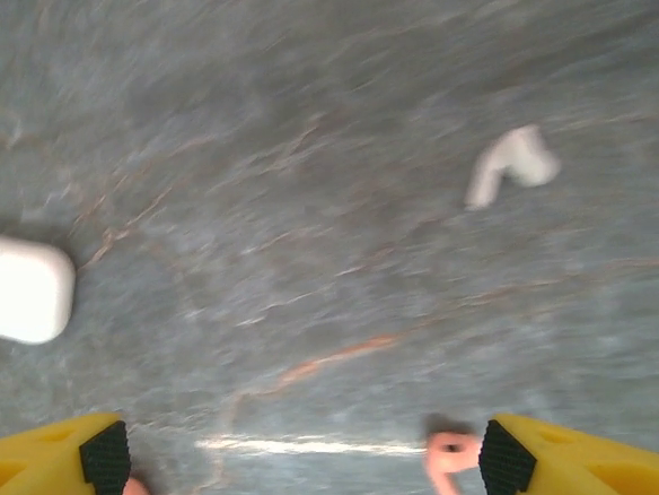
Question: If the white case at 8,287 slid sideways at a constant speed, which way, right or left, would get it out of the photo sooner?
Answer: Left.

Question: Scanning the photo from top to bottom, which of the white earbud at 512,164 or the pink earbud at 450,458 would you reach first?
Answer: The white earbud.

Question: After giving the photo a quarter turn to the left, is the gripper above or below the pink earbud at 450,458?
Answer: Below.

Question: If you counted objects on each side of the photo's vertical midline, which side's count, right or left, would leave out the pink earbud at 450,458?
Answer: Left.

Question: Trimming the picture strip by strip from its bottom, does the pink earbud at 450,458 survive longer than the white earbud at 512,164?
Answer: No.

